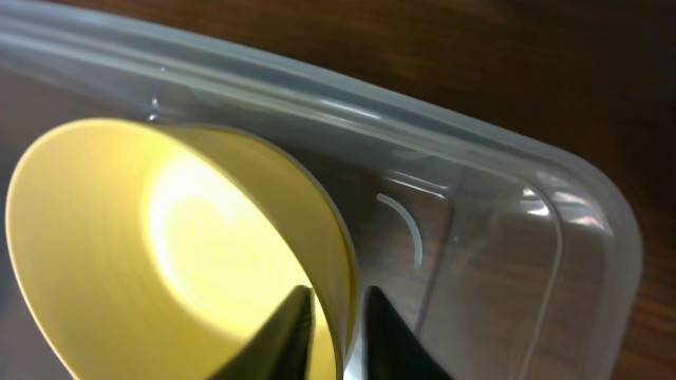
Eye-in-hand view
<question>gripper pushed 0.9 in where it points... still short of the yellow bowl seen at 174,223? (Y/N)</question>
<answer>Y</answer>
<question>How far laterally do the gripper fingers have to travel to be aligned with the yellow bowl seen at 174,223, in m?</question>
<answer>About 0.066 m left.</answer>
